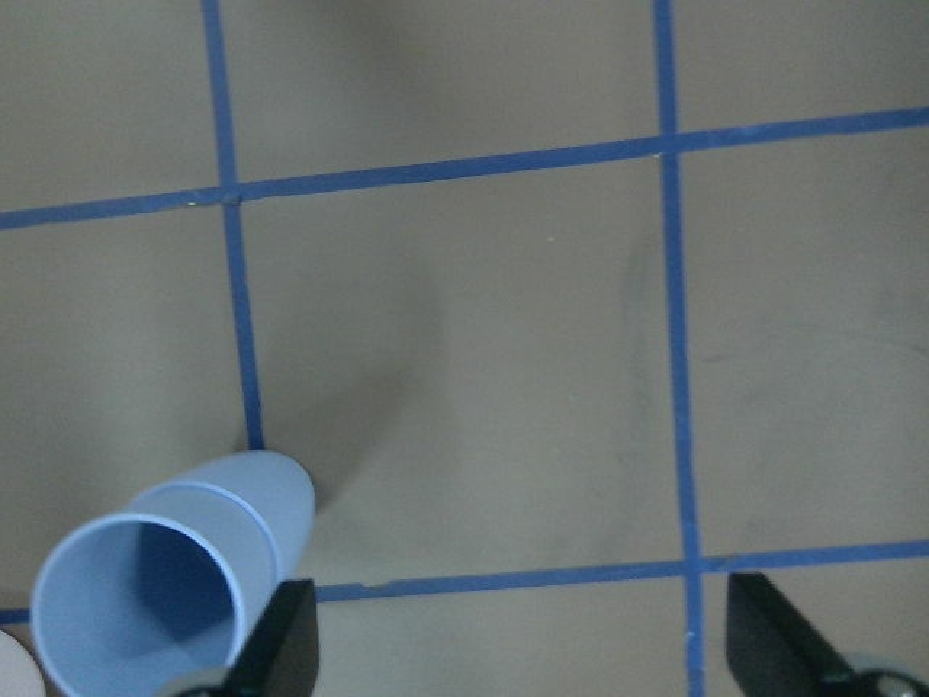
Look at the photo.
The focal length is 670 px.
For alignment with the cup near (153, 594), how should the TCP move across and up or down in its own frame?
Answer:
left: 16.3 centimeters, down: 7.5 centimeters
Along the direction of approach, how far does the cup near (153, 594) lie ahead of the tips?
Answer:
15.1 centimeters
